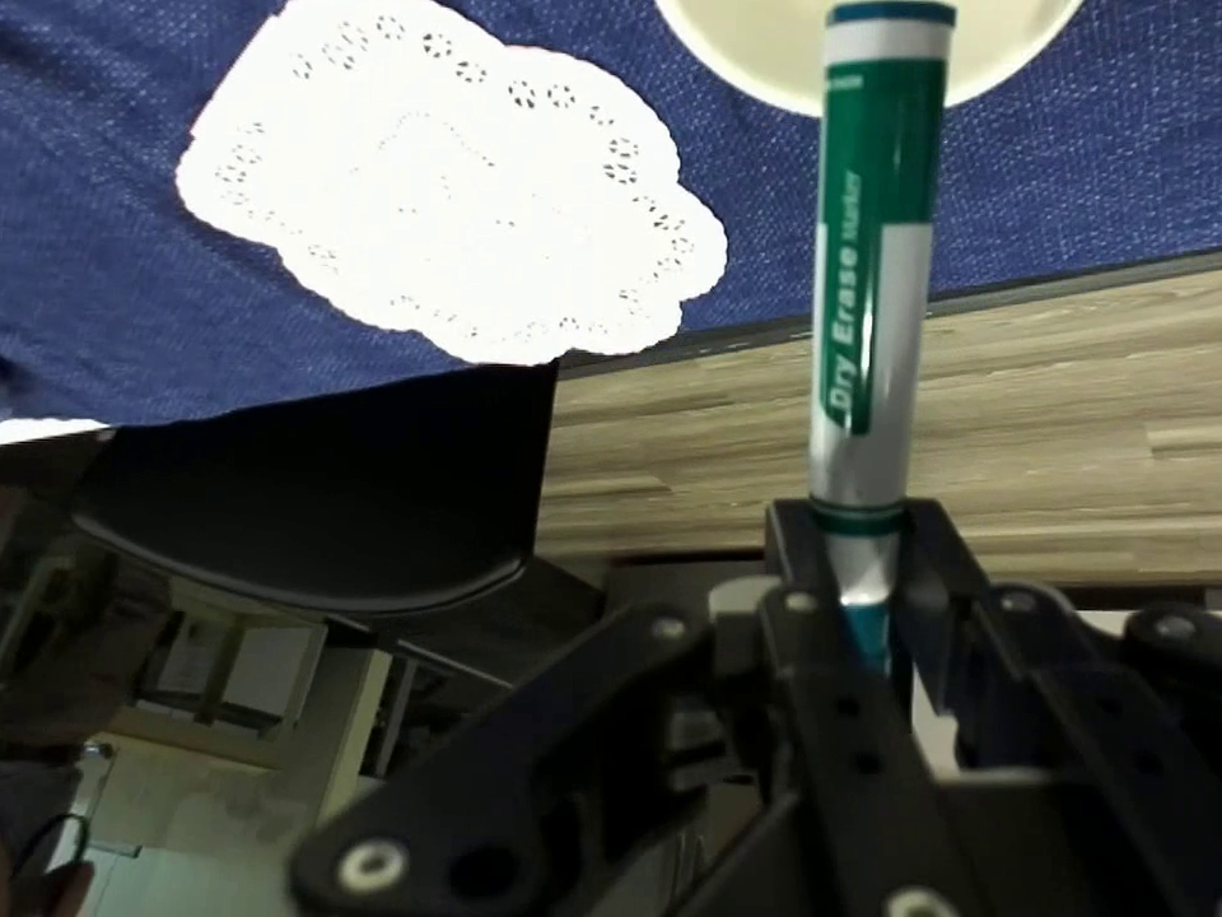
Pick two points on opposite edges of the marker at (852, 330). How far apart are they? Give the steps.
True size: about 1.6 cm
Edges: (812, 326), (920, 337)
Apparent size = sqrt((920 - 812)^2 + (337 - 326)^2) = 109 px
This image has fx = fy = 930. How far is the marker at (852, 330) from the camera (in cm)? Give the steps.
Depth = focal length * true size / apparent size = 930 * 1.6 / 109 = 13.7 cm
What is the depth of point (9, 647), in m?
3.39
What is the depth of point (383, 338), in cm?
53.6
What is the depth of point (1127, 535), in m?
2.37
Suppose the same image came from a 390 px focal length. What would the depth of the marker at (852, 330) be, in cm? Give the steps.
Depth = focal length * true size / apparent size = 390 * 1.6 / 109 = 5.7 cm
